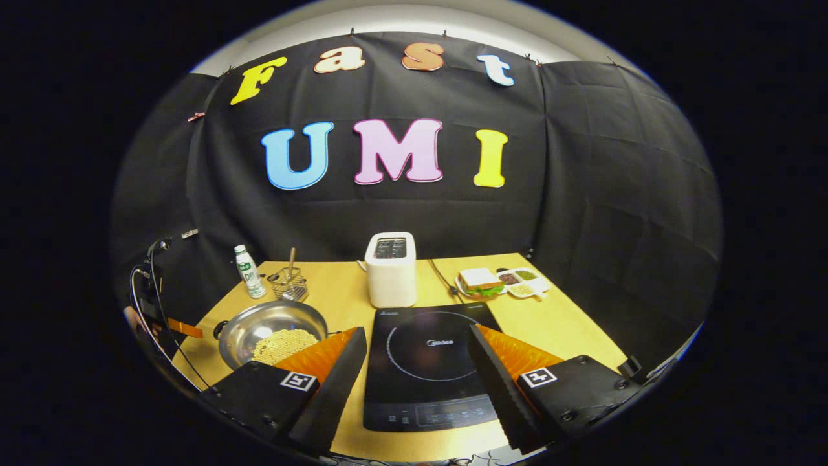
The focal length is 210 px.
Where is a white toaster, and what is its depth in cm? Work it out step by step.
Pixel: (391, 268)
Endpoints: (366, 271), (415, 268)
Size in pixels = √((415 − 366)² + (271 − 268)²) = 49 px
True size ≈ 12.1 cm
Distance = focal length × true size ÷ size in pixels = 210 × 12.1 ÷ 49 = 51.9 cm
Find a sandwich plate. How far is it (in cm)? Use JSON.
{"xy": [481, 281], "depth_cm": 56.9}
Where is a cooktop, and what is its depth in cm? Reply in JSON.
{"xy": [427, 363], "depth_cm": 30.3}
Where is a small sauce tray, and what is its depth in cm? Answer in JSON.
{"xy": [523, 281], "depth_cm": 59.6}
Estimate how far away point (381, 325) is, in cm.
40.7
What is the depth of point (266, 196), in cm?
73.1
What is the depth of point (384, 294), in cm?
50.8
